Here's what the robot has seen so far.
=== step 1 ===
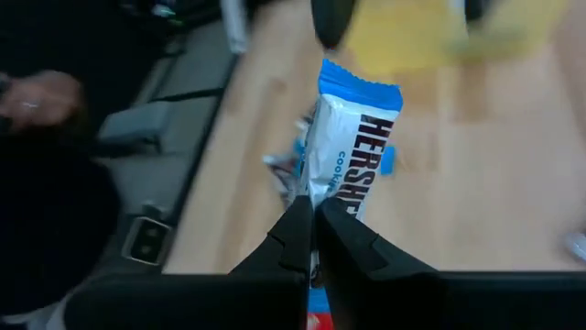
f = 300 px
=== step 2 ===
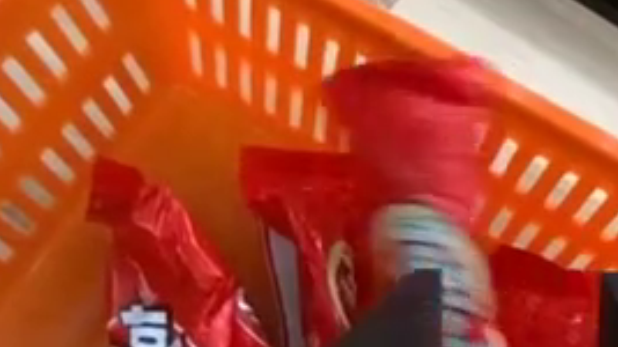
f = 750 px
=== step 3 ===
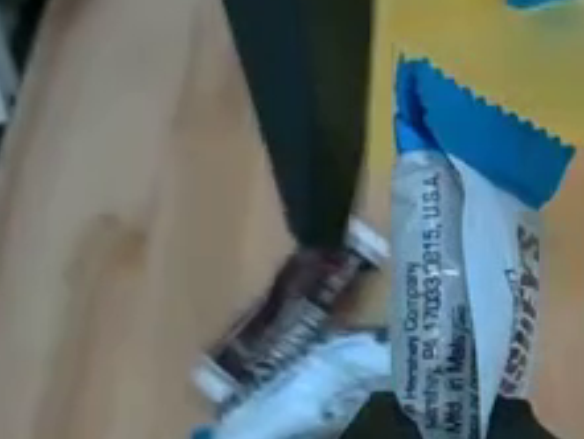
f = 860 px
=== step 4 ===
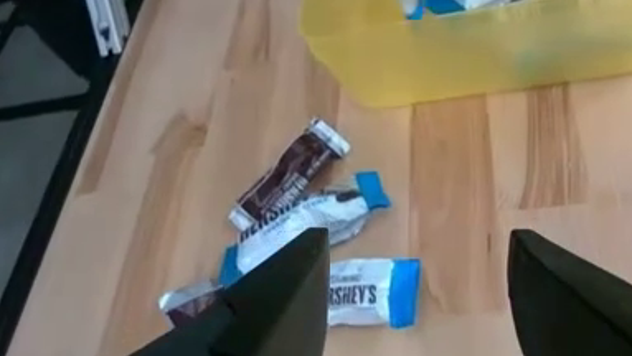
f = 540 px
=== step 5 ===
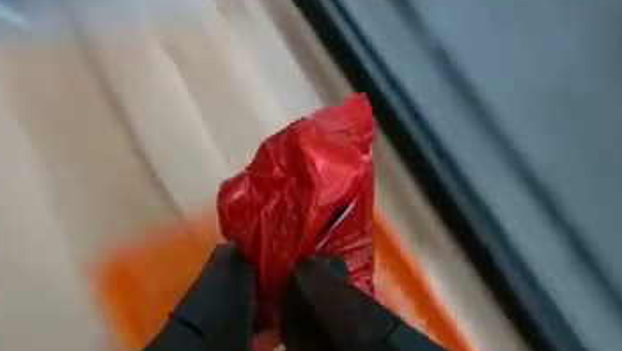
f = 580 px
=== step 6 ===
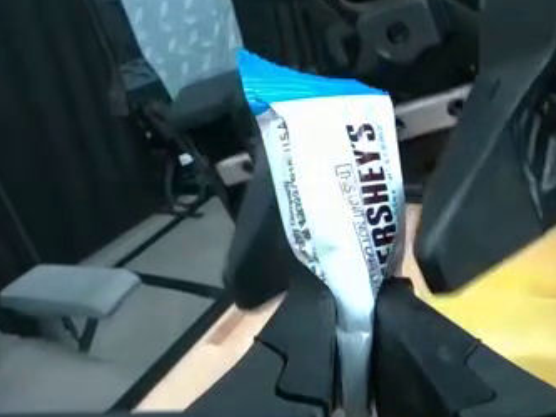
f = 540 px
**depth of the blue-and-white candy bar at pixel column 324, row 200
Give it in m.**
Approx. 0.094 m.

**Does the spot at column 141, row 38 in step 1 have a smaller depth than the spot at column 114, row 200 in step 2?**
Nope.

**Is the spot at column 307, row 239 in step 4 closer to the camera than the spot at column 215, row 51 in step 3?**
Yep.

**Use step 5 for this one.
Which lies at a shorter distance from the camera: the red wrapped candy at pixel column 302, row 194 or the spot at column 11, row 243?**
The red wrapped candy at pixel column 302, row 194.

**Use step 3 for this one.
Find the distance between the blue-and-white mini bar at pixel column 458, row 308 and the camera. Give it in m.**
Approx. 0.098 m.

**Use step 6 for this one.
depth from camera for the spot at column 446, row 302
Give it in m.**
Approx. 0.333 m.

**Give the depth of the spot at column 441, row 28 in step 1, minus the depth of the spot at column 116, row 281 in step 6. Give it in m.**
-0.588 m.

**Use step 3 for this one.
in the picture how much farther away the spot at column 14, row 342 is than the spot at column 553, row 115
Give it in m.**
Approx. 0.083 m.

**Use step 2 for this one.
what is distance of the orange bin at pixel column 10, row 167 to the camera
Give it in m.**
Approx. 0.169 m.

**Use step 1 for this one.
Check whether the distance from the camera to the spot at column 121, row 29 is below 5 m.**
Yep.

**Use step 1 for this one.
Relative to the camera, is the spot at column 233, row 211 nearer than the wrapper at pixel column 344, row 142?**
Nope.

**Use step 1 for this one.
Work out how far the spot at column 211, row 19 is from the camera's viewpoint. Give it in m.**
Approx. 0.577 m.

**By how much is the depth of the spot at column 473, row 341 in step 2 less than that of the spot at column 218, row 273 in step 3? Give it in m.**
0.178 m.

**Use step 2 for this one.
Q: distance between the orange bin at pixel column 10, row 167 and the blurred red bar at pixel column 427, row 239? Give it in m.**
Approx. 0.088 m.

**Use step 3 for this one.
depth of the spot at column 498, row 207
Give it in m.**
Approx. 0.104 m.

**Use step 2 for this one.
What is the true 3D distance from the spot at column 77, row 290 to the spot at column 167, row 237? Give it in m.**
Approx. 0.039 m.

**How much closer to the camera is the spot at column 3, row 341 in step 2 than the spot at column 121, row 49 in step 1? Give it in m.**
2.167 m.

